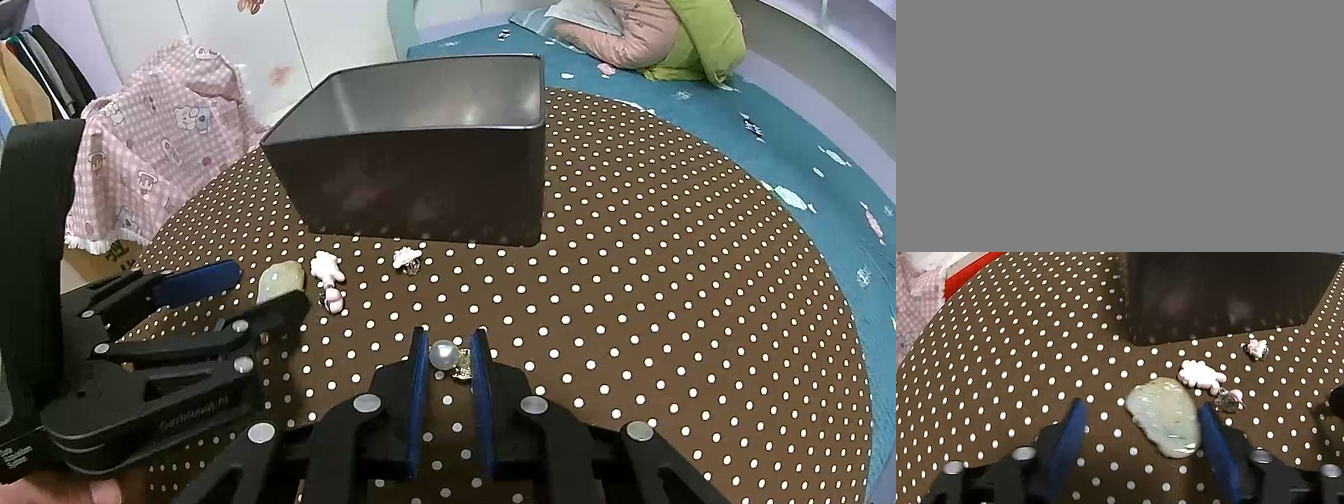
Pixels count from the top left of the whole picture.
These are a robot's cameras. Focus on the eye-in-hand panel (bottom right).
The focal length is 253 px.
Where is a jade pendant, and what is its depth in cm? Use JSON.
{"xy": [1165, 422], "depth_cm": 11.9}
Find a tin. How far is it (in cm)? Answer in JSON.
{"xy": [1217, 293], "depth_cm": 12.7}
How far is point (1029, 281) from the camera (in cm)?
18.9
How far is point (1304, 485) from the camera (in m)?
0.06
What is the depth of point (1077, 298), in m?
0.18
